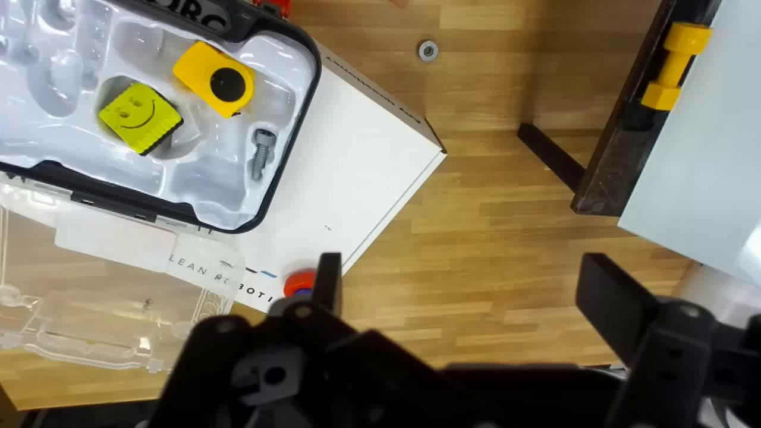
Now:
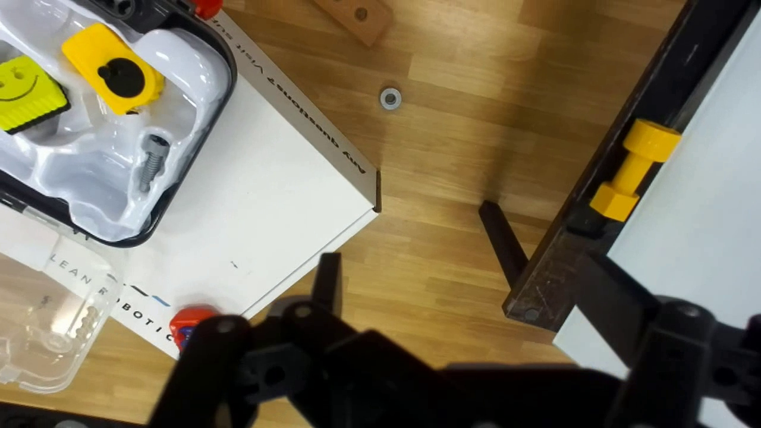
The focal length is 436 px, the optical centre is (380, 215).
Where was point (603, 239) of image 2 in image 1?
[651, 130]
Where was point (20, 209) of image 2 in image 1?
[152, 219]
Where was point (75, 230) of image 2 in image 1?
[199, 227]
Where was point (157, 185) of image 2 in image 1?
[269, 171]
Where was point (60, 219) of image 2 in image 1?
[187, 220]
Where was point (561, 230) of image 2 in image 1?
[617, 130]
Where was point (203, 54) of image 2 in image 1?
[293, 49]
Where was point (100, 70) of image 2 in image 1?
[208, 82]
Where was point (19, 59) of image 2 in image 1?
[132, 88]
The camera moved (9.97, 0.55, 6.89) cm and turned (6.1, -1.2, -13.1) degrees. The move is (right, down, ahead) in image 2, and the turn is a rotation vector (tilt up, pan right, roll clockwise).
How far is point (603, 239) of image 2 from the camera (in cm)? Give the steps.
Match in image 1: (651, 130)
Lens distortion: small
Without the rotation = (651, 130) rotated by (-6.1, 1.2, 13.1) degrees = (669, 241)
Shift in x = 669 - 603 = 66 px
Pixels from centre = 669 - 380 = 289 px
Depth = (focal length * move right - pixels from centre * move ahead) / shift = (436 * 9.97 - 289 * 6.89) / 66 = (4346.92 - 1991.21) / 66 = 2355.71 / 66 = 35.7 cm
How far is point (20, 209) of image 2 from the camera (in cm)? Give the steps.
Match in image 1: (152, 219)
Lens distortion: small
Without the rotation = (152, 219) rotated by (-6.1, 1.2, 13.1) degrees = (163, 215)
Shift in x = 163 - 20 = 143 px
Pixels from centre = 163 - 380 = -217 px
Depth = (focal length * move right - pixels from centre * move ahead) / shift = (436 * 9.97 - (-217) * 6.89) / 143 = (4346.92 - (-1495.13)) / 143 = 5842.05 / 143 = 40.9 cm
